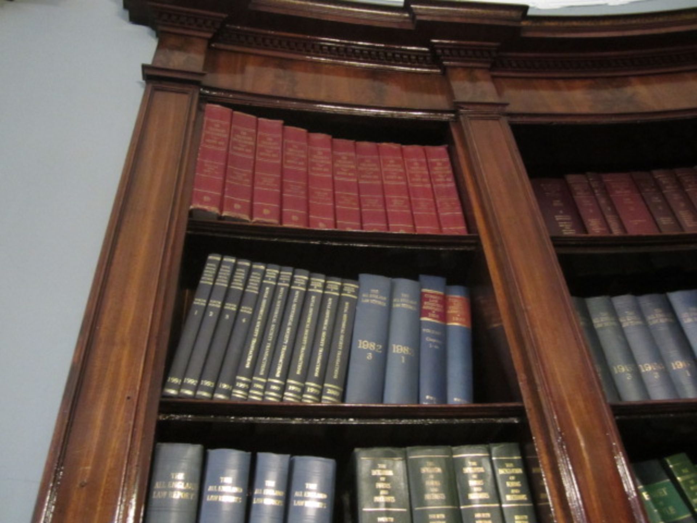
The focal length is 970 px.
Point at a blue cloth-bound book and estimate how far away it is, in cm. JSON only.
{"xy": [369, 341], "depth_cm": 181.0}
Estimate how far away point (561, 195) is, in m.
2.234
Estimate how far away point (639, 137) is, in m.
2.365
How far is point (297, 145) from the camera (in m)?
2.127
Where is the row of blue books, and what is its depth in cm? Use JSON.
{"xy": [321, 337], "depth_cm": 179.5}
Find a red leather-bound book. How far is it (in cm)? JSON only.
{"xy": [211, 162], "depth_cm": 198.8}
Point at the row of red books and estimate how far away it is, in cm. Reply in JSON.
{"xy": [321, 179], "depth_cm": 206.5}
